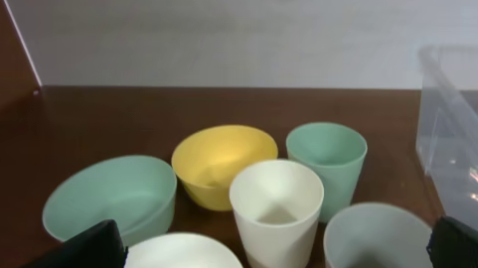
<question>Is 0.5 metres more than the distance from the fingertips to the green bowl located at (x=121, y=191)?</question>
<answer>Yep</answer>
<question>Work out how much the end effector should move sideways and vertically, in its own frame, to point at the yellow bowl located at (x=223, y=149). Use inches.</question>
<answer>3.0 inches to the left and 5.8 inches down</answer>
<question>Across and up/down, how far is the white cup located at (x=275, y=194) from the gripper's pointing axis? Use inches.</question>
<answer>0.2 inches to the left and 4.9 inches down</answer>
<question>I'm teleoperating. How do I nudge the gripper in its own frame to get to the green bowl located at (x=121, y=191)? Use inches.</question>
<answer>7.1 inches to the left, 6.3 inches down and 8.8 inches forward</answer>
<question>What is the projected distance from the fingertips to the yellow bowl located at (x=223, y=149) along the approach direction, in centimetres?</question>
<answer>29.4 centimetres</answer>
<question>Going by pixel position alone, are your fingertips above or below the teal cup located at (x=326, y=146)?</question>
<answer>Below</answer>
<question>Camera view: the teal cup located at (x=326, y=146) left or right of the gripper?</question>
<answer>Right</answer>
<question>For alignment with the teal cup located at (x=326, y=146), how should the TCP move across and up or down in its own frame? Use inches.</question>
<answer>2.0 inches to the right and 4.3 inches down</answer>
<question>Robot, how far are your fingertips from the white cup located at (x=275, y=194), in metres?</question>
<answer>0.215 metres</answer>
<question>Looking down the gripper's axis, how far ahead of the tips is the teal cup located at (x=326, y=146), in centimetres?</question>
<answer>23.8 centimetres</answer>
